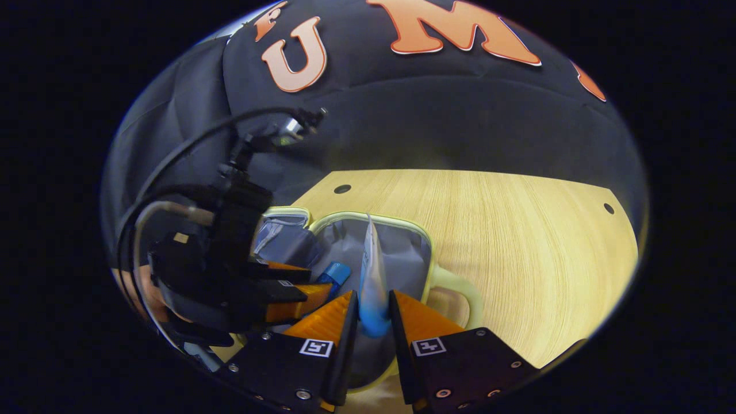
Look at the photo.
* **the counter seen at 517,241 distance from viewpoint:** 25 cm.
* **depth of the spot at pixel 476,235:** 30 cm.
* **lens-to-spot at pixel 264,95 distance:** 45 cm.
